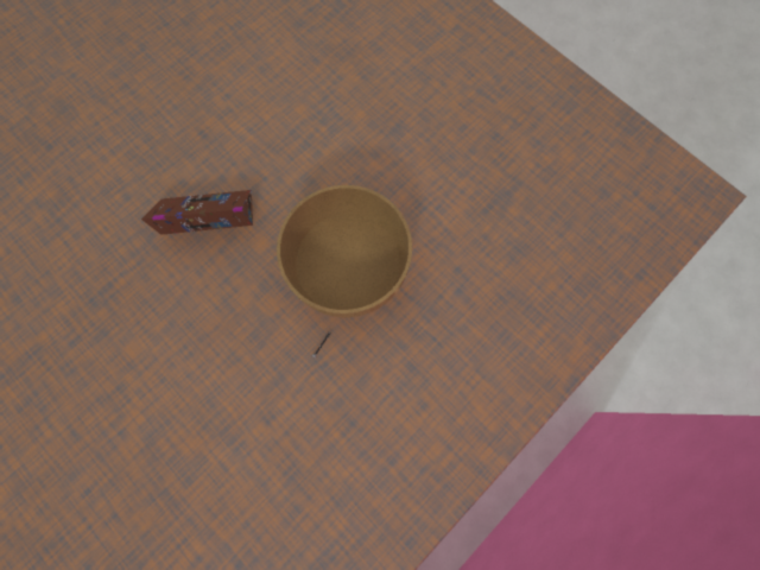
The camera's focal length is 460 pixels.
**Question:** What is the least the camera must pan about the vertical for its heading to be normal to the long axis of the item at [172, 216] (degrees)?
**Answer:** 6°.

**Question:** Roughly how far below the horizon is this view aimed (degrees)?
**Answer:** 75°.

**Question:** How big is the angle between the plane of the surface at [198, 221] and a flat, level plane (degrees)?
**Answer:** 90°.

